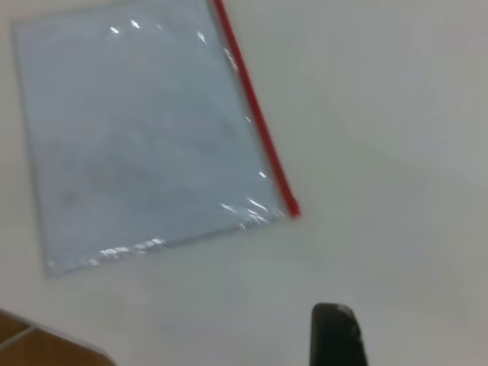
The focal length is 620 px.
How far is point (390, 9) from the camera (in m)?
0.742
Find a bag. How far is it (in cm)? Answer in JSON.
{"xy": [141, 120], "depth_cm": 64.9}
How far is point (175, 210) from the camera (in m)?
0.596
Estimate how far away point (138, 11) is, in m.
0.730
